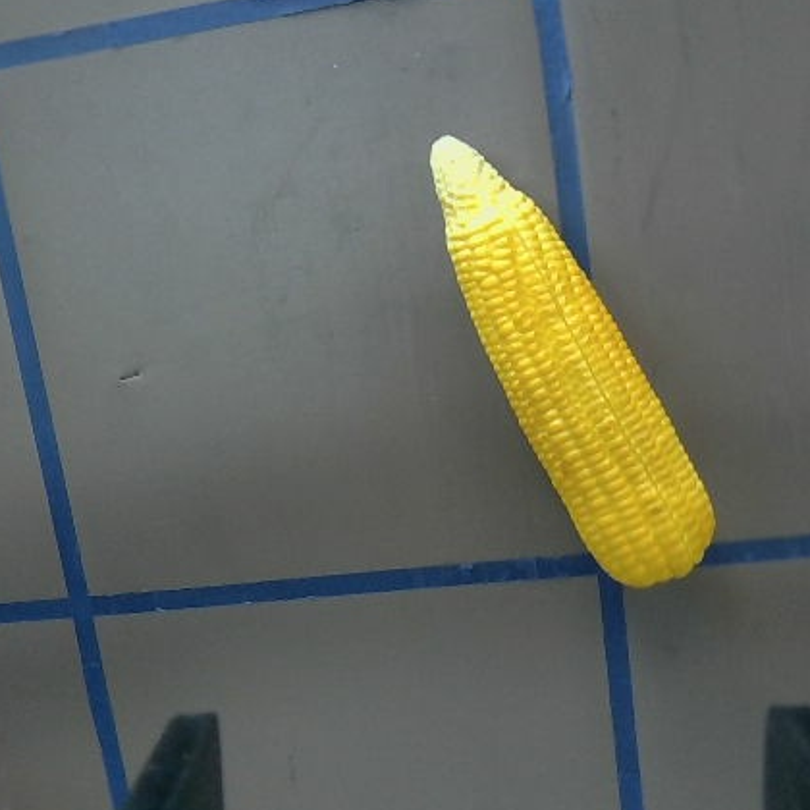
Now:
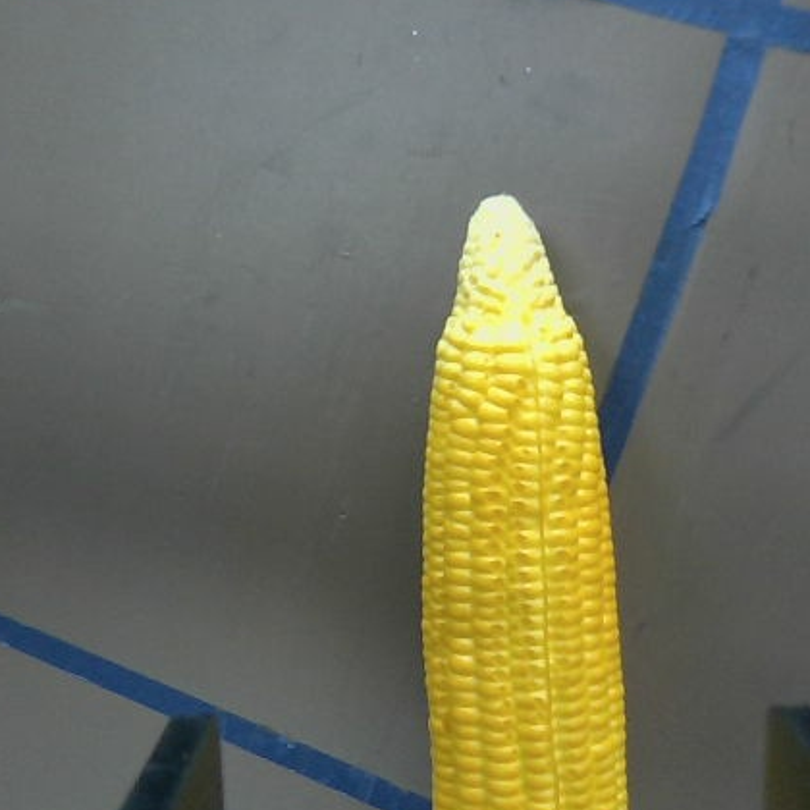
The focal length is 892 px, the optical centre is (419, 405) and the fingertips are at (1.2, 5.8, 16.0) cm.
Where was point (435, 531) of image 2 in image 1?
[501, 358]
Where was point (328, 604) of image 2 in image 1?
[453, 460]
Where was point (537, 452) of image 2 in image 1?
[539, 275]
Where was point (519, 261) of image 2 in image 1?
[473, 169]
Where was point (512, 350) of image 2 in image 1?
[494, 223]
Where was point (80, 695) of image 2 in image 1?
[314, 609]
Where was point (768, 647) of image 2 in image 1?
[737, 338]
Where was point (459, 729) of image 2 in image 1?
[573, 467]
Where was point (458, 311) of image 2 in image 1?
[450, 219]
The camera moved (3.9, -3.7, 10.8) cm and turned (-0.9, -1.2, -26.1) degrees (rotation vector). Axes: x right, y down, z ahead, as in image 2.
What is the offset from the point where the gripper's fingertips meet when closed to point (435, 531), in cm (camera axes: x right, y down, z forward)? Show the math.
In image 1: (501, 358)
Lens distortion: small
Corrected for the turn = (501, 358) rotated by (0.9, 1.2, 26.1) degrees = (535, 389)
Parallax in y = 389 − 531 = -142 px
Pixels from centre = 389 − 405 = -16 px
Depth = (focal length × move down − pixels from centre × move ahead) ÷ parallax = (892 × (-3.7) − (-16) × 10.8) ÷ (-142) = (-3300.4 − (-172.8)) ÷ (-142) = -3127.6 ÷ (-142) = 22.0 cm
Right of the camera = (x − centre x) × depth ÷ focal length = (435 − 419) × 22.0 ÷ 892 = 0.4 cm
Down from the camera = (y − centre y) × depth ÷ focal length = (531 − 405) × 22.0 ÷ 892 = 3.1 cm
Offset = (right, down, depth) − fingertips = (0.4, 3.1, 22.0) − (1.2, 5.8, 16.0) = (-0.8, -2.7, 6.0) cm
Is that point where the fingertips would close? no
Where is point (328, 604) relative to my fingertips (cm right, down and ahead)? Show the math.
In image 1: (453, 460)
Lens distortion: small
Corrected for the turn = (453, 460) rotated by (0.9, 1.2, 26.1) degrees = (447, 460)
Parallax in y = 460 − 604 = -144 px
Pixels from centre = 460 − 405 = 55 px
Depth = (focal length × move down − pixels from centre × move ahead) ÷ parallax = (892 × (-3.7) − 55 × 10.8) ÷ (-144) = (-3300.4 − 594) ÷ (-144) = -3894.4 ÷ (-144) = 27.0 cm
Right of the camera = (x − centre x) × depth ÷ focal length = (328 − 419) × 27.0 ÷ 892 = -2.8 cm
Down from the camera = (y − centre y) × depth ÷ focal length = (604 − 405) × 27.0 ÷ 892 = 6.0 cm
Offset = (right, down, depth) − fingertips = (-2.8, 6.0, 27.0) − (1.2, 5.8, 16.0) = (-4.0, 0.2, 11.0) cm
Is that point where the fingertips would close? no
